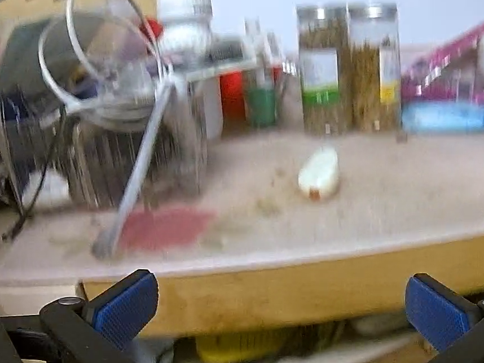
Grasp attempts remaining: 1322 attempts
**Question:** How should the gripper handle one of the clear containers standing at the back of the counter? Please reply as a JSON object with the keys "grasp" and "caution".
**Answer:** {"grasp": "Close the fingers evenly around the sides of the body and keep it upright.", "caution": "Use moderate force and avoid knocking the similar container beside it."}

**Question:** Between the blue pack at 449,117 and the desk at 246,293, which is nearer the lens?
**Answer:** the desk

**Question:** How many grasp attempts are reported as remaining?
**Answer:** 1322 attempts

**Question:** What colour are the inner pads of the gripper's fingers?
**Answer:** The inner pads of the gripper's fingers are blue.

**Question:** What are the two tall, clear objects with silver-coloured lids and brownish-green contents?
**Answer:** They are two jars with dried, herb-like or spice-like contents.

